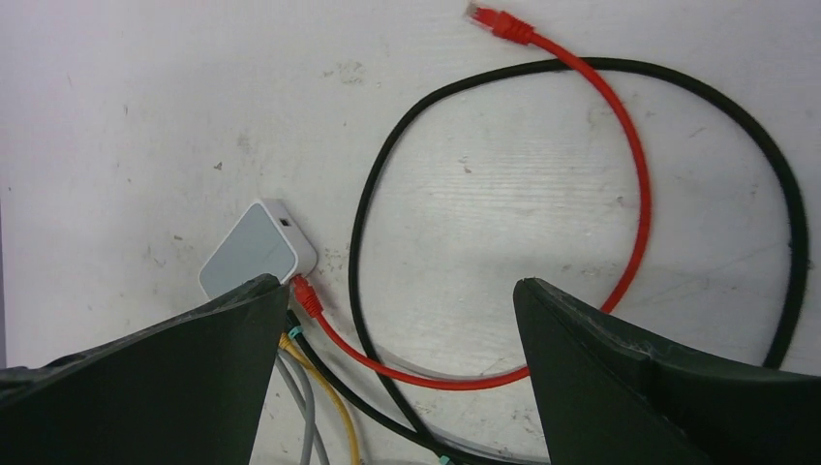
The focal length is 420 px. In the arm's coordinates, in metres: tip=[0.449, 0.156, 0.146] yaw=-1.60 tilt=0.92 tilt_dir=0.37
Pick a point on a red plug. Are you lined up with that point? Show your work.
Red plug: at (306, 295)
Where the gripper would land if lowered straight down: (499, 251)
Gap right in the image ≈ -0.144 m
Gap up in the image ≈ -0.038 m
Image right, in the arm's axes = (cos(yaw), sin(yaw)) = (cos(-1.60), sin(-1.60)) = (-0.029, -1.000)
Image up, in the arm's axes = (-sin(yaw), cos(yaw)) = (1.000, -0.029)
Move = gap right · image right + gap up · image up = -0.144 · (-0.029, -1.000) + (-0.038) · (1.000, -0.029) = (-0.034, 0.145) m
Goal = tip + move = (0.449, 0.156) + (-0.034, 0.145) = (0.415, 0.301) m
Distance to move = √((-0.034)² + 0.145²) = 0.149 m
Lined up (within 0.02 m)? 0.149 ≥ 0.02, so no
